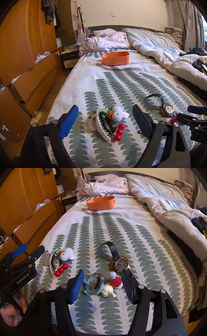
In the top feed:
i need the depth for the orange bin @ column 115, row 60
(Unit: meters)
about 0.516 meters
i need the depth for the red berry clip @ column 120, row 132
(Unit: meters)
about 0.172 meters
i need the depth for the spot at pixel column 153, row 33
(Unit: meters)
about 1.278 meters
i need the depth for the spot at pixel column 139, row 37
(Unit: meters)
about 0.989 meters
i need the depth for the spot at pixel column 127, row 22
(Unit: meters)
about 1.359 meters
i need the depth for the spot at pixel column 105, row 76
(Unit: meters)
about 0.440 meters
